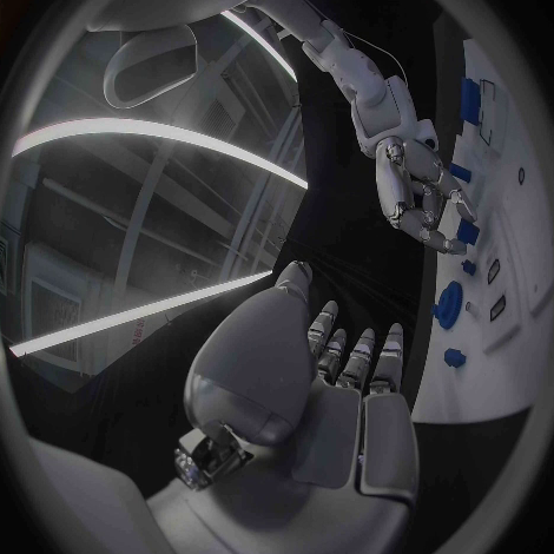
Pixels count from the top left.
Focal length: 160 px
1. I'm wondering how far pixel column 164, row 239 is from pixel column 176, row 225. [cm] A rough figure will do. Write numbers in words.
Twenty-three centimetres.
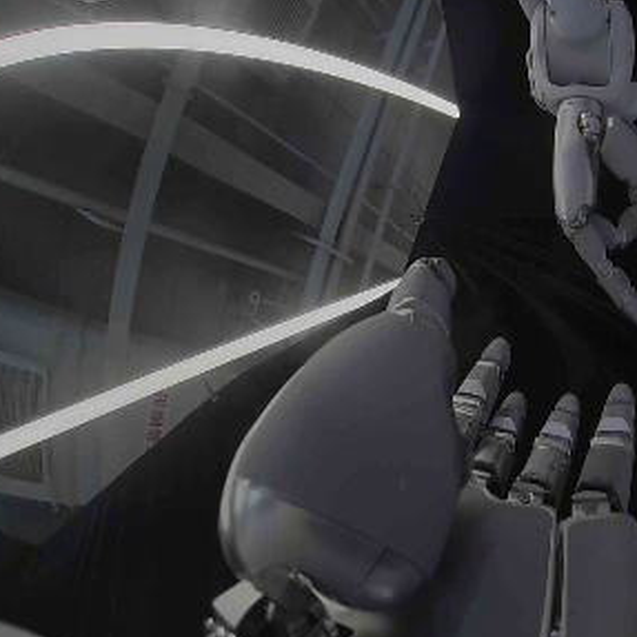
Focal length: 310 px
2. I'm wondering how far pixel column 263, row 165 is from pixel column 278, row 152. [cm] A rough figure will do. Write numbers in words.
Seventeen centimetres.
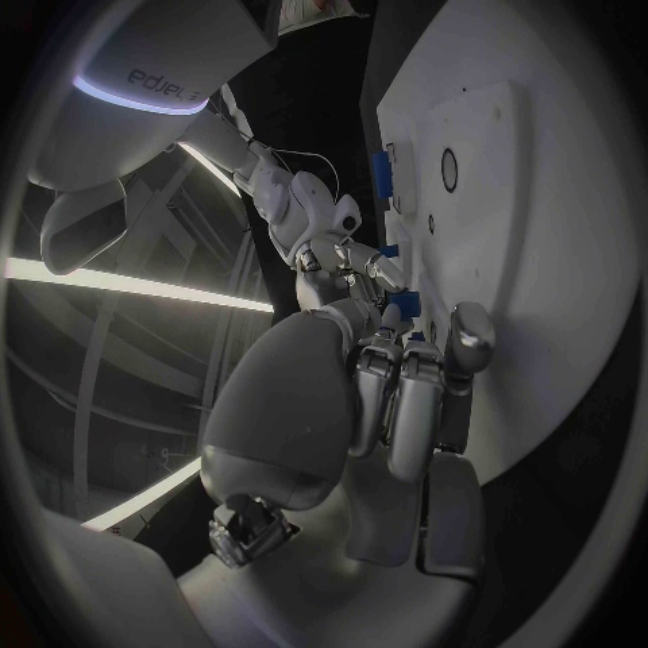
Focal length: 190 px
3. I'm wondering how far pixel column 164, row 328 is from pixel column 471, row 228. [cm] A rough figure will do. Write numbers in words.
Two hundred eighty-one centimetres.
